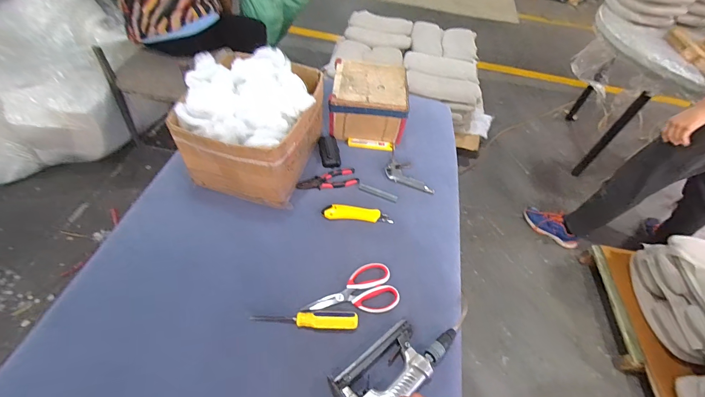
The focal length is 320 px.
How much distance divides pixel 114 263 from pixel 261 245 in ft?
0.888

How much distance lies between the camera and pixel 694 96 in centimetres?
132.8

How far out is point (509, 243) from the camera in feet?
5.512

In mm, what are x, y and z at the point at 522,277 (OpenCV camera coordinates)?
(827, 385, 1543)

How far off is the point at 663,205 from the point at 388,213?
2.130 m

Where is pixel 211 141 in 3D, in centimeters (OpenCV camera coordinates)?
(-27.2, -11.1, 61.1)

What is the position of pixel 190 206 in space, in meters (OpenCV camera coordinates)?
(-0.373, 0.019, 0.730)

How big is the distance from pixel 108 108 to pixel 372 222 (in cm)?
142.0

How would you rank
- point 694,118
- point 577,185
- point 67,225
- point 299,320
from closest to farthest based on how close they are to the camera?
point 299,320, point 694,118, point 67,225, point 577,185

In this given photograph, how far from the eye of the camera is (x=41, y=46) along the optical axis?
1.561 metres

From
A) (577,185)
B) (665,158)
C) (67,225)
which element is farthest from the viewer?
(577,185)

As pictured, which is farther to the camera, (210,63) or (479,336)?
(479,336)

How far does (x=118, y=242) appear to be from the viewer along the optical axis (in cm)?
62.7

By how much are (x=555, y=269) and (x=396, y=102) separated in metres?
1.318

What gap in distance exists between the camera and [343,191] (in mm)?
798

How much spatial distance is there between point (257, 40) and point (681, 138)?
1.995m

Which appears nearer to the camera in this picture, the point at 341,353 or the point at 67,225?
the point at 341,353

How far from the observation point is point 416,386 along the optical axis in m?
0.534

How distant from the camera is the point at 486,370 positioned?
4.184 ft

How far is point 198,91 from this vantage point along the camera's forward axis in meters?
0.664

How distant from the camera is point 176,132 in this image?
0.625 m

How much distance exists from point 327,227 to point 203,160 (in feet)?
1.013

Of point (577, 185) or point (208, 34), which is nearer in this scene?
point (208, 34)
